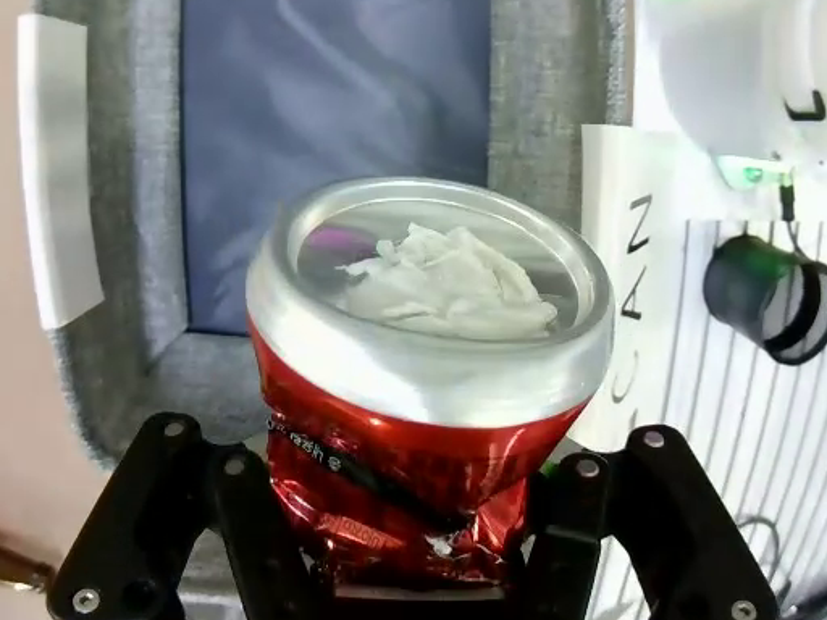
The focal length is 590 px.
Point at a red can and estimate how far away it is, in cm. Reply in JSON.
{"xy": [409, 441], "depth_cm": 8.4}
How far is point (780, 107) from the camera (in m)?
0.280
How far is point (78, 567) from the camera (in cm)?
7.6
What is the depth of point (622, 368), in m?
0.218
